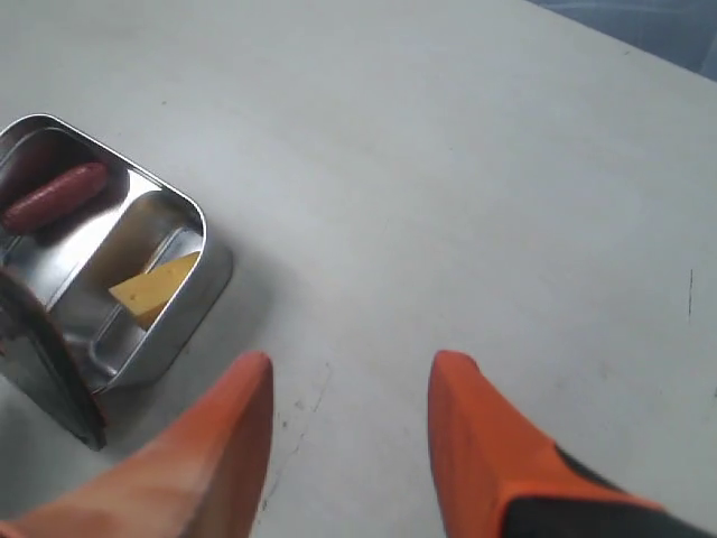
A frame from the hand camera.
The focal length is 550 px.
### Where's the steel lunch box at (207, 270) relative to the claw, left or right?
left

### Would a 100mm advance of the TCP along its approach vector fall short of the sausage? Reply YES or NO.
YES

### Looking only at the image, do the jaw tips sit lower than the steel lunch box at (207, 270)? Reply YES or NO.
YES

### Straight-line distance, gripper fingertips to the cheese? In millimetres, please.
294mm

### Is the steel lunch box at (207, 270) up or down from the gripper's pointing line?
down

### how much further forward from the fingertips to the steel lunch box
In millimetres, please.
257mm

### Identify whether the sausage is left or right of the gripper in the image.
left

